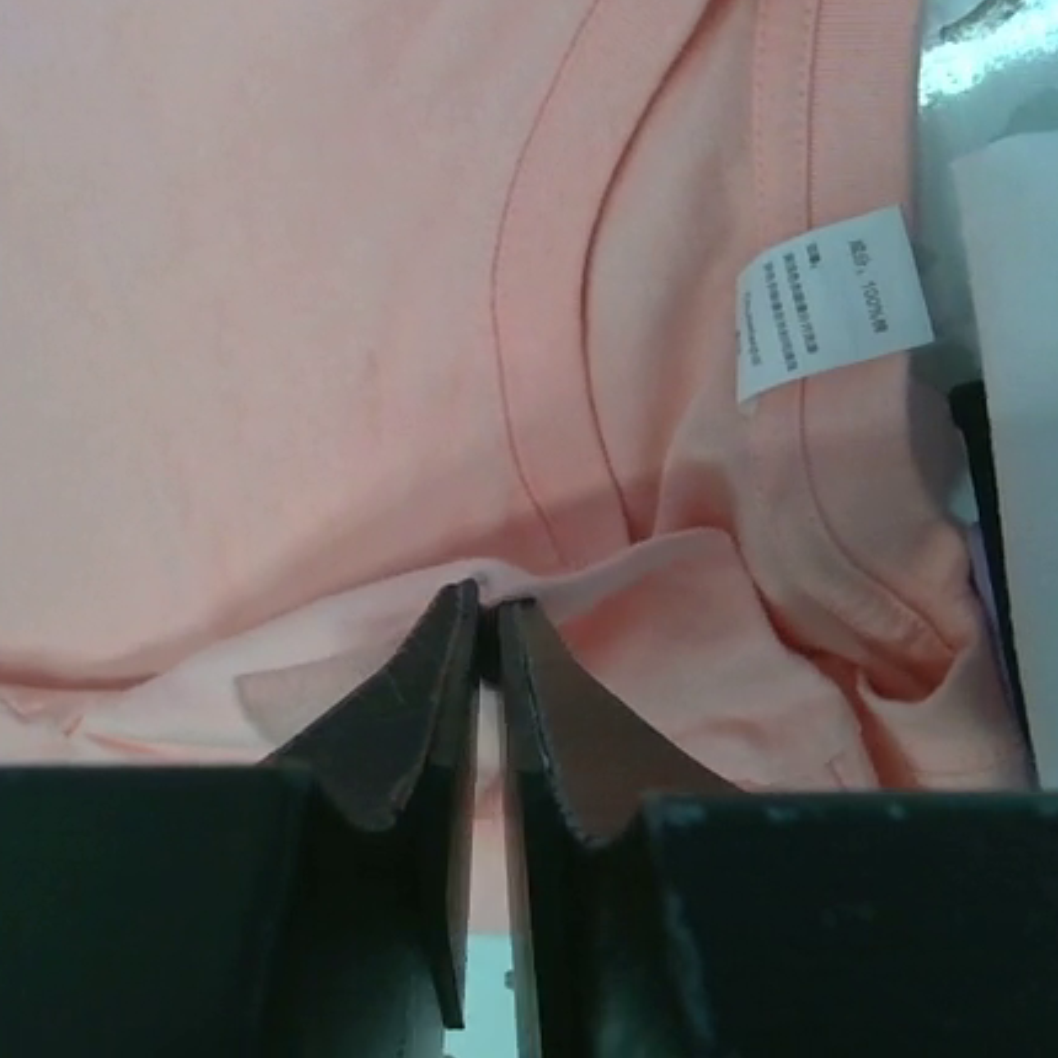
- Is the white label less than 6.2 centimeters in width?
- yes
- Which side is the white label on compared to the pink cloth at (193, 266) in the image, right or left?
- right
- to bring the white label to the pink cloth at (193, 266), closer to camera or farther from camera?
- farther
